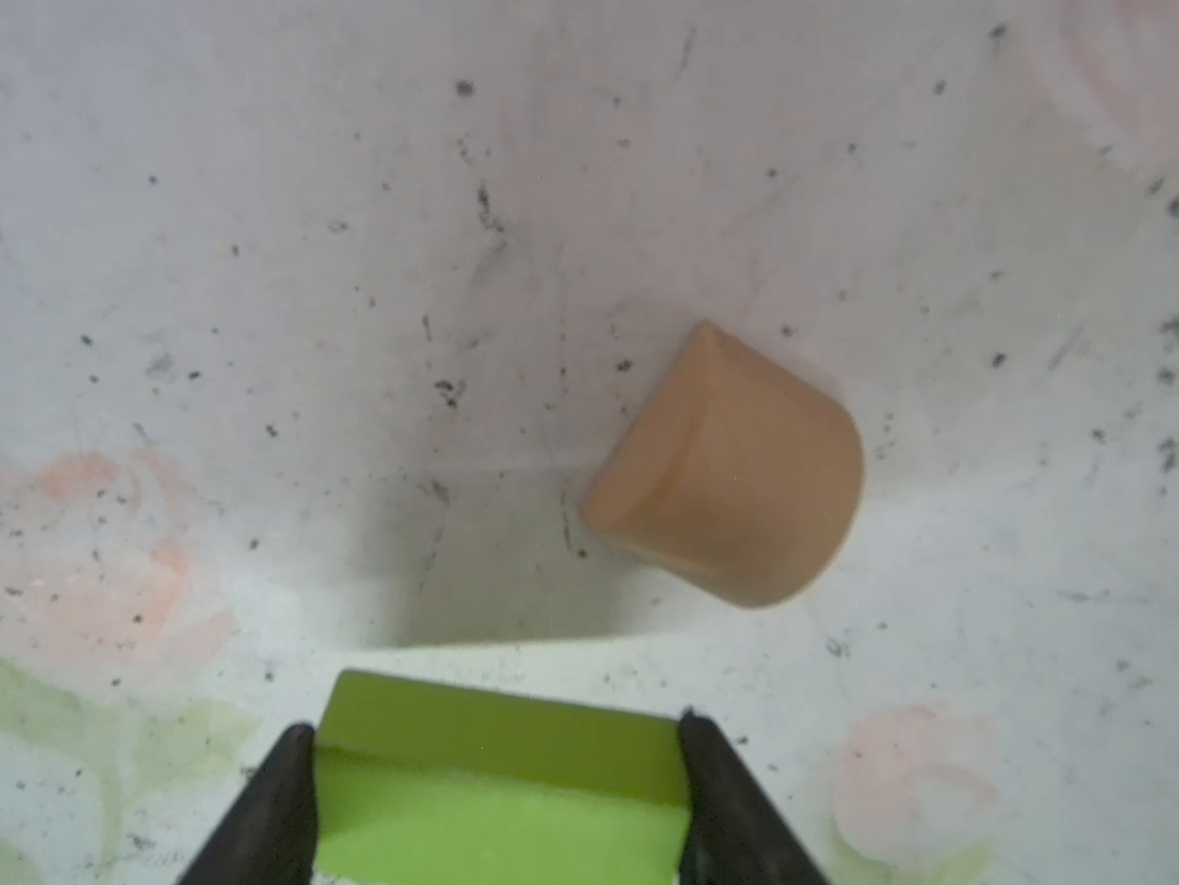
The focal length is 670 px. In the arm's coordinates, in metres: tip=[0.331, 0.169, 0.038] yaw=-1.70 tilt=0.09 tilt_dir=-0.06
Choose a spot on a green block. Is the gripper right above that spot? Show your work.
Green block: pixel (499, 800)
Spot straight below the gripper: (491, 761)
Error right in the image ≈ 0.002 m
Error up in the image ≈ 0.002 m
Image right, in the arm's axes = (cos(yaw), sin(yaw)) = (cos(-1.70), sin(-1.70)) = (-0.129, -0.992)
Image up, in the arm's axes = (-sin(yaw), cos(yaw)) = (0.992, -0.129)
Move = error right × image right + error up × image up = 0.002 × (-0.129, -0.992) + 0.002 × (0.992, -0.129) = (0.002, -0.002) m
New position = tip + move = (0.331, 0.169) + (0.002, -0.002) = (0.333, 0.167) m
Length of the move = √(0.002² + (-0.002)²) = 0.003 m
Lined up (within 0.02 m)? 0.003 < 0.02, so yes
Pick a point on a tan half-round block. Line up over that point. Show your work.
Tan half-round block: pixel (730, 469)
Spot straight below the gripper: (491, 761)
Error right in the image ≈ 0.032 m
Error up in the image ≈ 0.037 m
Image right, in the arm's axes = (cos(yaw), sin(yaw)) = (cos(-1.70), sin(-1.70)) = (-0.129, -0.992)
Image up, in the arm's axes = (-sin(yaw), cos(yaw)) = (0.992, -0.129)
Move = error right × image right + error up × image up = 0.032 × (-0.129, -0.992) + 0.037 × (0.992, -0.129) = (0.033, -0.037) m
New position = tip + move = (0.331, 0.169) + (0.033, -0.037) = (0.364, 0.132) m
Length of the move = √(0.033² + (-0.037)²) = 0.050 m
Lined up already (within 0.02 m)? 0.050 ≥ 0.02, so no
